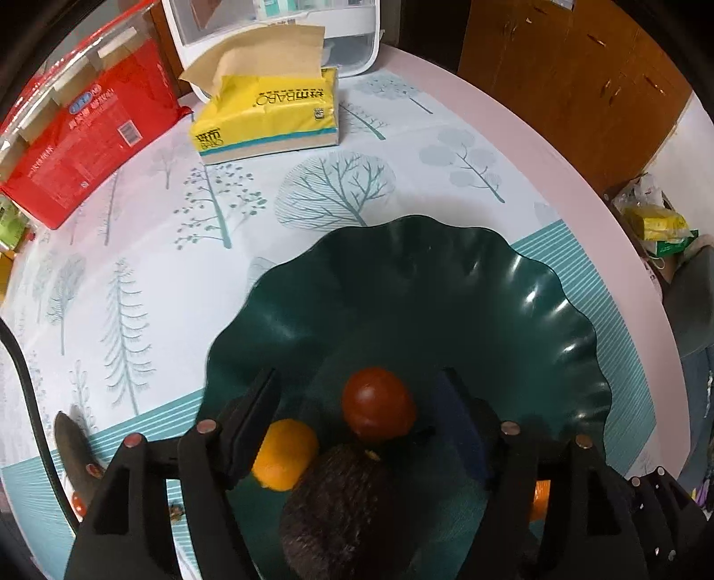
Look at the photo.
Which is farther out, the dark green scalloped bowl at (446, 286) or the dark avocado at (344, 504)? dark green scalloped bowl
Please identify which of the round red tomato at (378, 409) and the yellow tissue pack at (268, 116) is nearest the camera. round red tomato
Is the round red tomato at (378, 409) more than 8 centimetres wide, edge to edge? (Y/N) N
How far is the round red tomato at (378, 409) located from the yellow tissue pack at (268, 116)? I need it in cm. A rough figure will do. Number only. 23
